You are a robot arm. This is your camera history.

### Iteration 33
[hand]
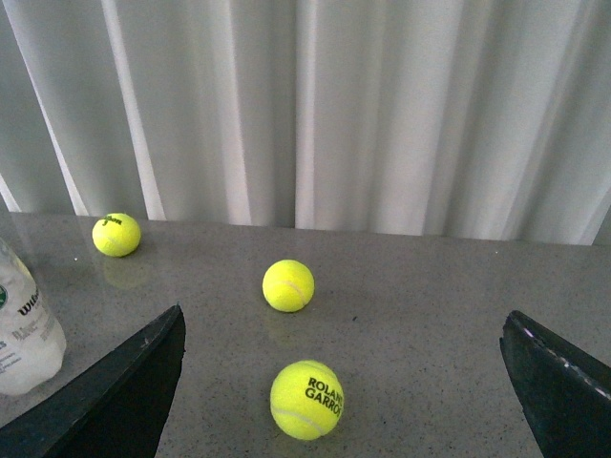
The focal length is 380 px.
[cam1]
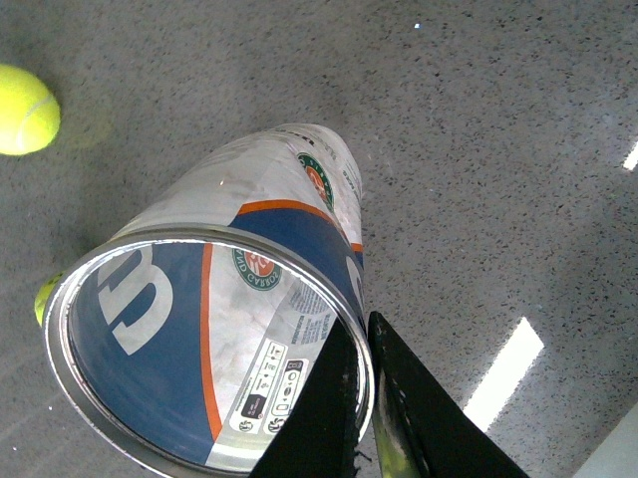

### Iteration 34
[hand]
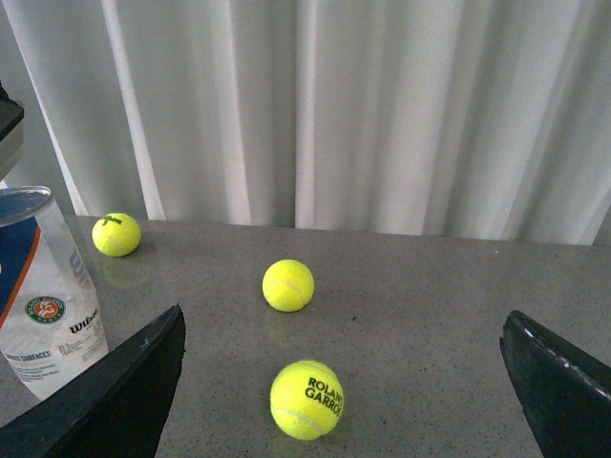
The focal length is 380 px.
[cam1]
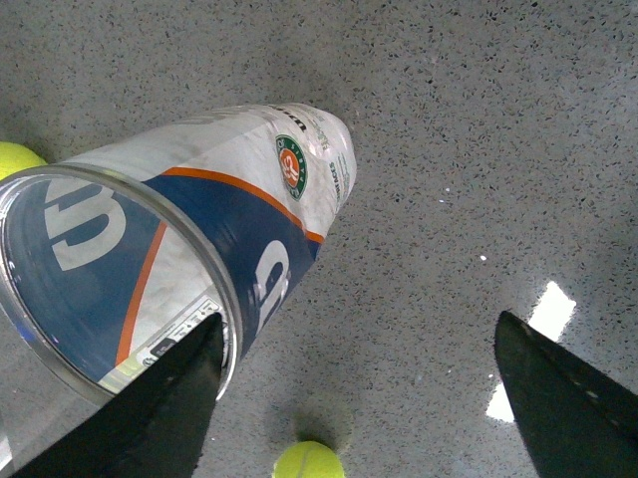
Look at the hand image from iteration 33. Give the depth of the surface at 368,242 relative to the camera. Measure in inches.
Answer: ~26.3 inches.
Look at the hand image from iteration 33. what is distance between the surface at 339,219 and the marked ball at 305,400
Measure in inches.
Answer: ~16.5 inches.
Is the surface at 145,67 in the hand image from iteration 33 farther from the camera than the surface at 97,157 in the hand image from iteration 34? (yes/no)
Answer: No.
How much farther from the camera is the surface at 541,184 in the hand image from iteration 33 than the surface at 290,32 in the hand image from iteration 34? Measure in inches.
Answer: 4.6 inches.
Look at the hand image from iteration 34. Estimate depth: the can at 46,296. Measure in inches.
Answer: ~11.2 inches.
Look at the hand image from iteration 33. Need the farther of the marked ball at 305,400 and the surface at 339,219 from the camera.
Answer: The surface at 339,219.
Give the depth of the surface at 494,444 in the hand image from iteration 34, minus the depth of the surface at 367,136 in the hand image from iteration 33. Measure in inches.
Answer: -11.0 inches.
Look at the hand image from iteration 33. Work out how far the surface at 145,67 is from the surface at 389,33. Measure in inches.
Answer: ~14.4 inches.
